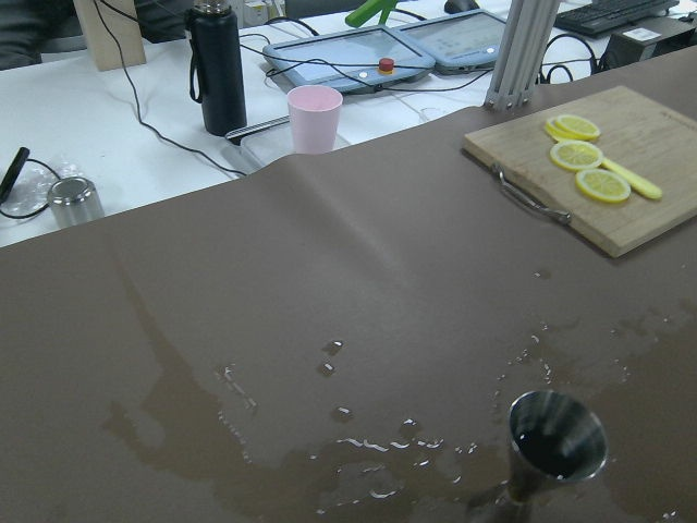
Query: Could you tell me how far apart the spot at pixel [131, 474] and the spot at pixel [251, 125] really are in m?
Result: 0.61
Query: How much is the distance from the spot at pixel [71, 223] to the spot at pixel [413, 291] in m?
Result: 0.45
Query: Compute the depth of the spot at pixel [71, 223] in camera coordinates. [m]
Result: 0.64
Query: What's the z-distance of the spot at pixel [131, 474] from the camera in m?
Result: 0.33
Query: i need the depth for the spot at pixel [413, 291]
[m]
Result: 0.47
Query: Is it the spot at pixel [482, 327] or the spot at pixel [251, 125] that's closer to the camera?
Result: spot at pixel [482, 327]
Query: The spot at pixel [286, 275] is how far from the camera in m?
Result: 0.47
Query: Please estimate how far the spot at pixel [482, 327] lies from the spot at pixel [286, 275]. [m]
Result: 0.18
